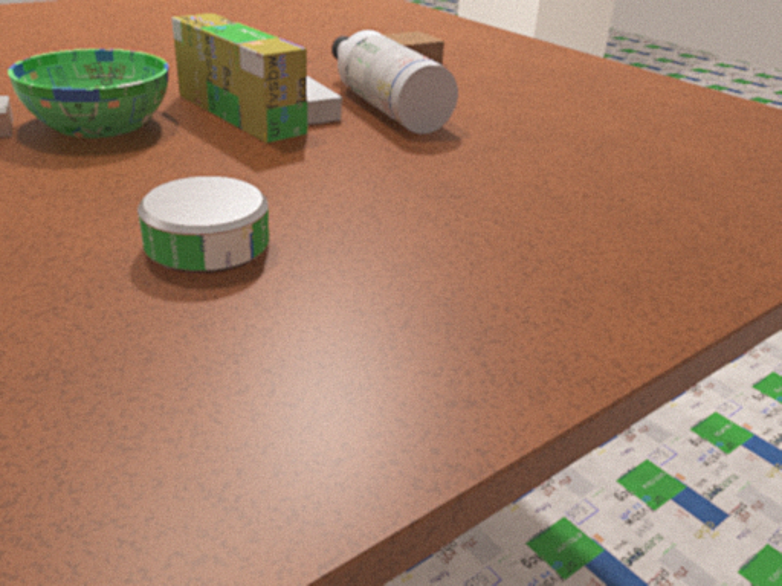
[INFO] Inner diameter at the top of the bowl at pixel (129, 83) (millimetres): 132
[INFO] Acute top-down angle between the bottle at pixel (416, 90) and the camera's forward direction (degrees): 29
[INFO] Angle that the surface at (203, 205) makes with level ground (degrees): 0
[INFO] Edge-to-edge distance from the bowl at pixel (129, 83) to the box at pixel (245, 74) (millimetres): 35
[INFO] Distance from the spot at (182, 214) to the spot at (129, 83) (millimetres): 342
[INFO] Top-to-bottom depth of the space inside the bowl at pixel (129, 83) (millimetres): 47
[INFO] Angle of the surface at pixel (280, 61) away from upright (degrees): 1
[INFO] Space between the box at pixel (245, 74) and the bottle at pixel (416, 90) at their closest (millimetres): 79
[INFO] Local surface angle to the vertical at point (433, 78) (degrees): 0
